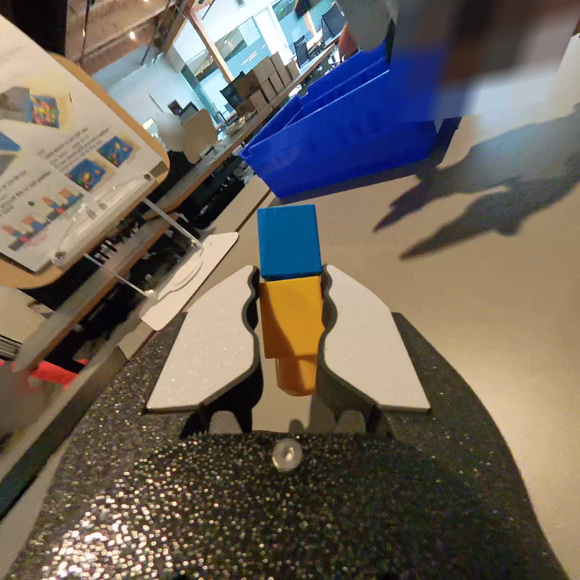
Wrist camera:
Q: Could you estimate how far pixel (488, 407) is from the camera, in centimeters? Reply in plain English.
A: Measured from the camera, pixel (488, 407) is 12.4 centimeters away.
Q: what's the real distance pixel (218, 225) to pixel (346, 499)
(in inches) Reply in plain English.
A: Measured point to point, pixel (218, 225) and pixel (346, 499) are 23.9 inches apart.
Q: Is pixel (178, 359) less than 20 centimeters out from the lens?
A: yes
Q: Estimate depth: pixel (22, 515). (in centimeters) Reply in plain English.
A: Looking through the camera, pixel (22, 515) is about 28.6 centimeters away.
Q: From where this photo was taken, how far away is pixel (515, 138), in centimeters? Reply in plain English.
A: Pixel (515, 138) lies at roughly 23.0 centimeters from the camera.
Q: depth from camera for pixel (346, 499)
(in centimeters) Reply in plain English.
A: Seen from the camera, pixel (346, 499) lies at a depth of 4.4 centimeters.
